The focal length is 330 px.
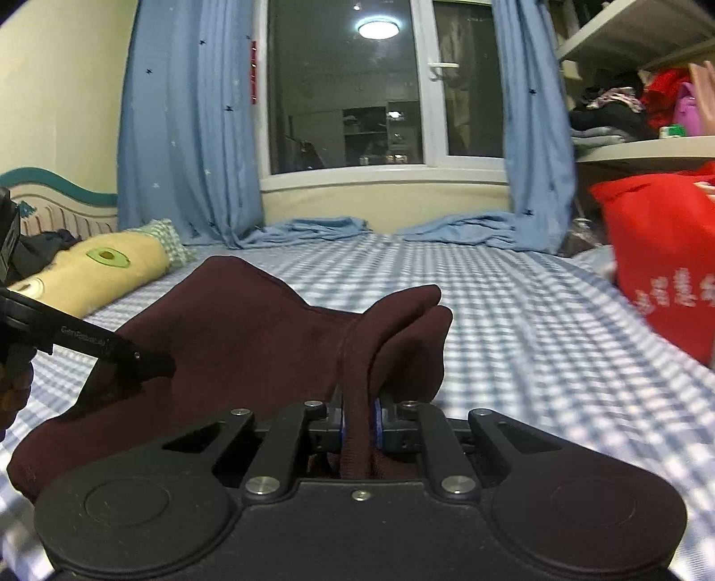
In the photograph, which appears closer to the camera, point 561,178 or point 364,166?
point 561,178

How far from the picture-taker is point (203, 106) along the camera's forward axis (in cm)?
119.3

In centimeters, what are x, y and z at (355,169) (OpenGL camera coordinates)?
(-3.4, 63.5, -141.7)

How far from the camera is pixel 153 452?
0.060 meters

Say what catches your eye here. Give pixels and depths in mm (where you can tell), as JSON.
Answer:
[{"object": "bedsheet", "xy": [513, 313], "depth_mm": 530}, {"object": "garment", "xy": [250, 339]}, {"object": "yellow avocado pillow", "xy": [98, 272], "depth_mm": 702}, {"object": "window", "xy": [349, 90]}, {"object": "red bag", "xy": [661, 259]}]

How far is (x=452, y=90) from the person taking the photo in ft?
4.143

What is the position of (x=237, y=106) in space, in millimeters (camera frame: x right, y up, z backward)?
(-553, 894, -1196)

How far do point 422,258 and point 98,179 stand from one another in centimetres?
175.2

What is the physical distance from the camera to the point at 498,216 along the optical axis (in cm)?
116.7

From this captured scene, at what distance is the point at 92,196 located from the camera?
4.169ft

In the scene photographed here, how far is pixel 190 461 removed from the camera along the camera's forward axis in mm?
60

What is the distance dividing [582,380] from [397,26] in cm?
173.3

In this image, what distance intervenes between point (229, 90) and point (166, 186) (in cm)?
63.2

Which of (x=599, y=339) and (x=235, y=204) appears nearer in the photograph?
(x=599, y=339)

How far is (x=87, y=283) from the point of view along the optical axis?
2.150 ft

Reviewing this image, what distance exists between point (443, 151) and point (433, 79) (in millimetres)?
368

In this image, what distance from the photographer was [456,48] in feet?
3.866

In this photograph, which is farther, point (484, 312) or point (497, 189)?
point (497, 189)
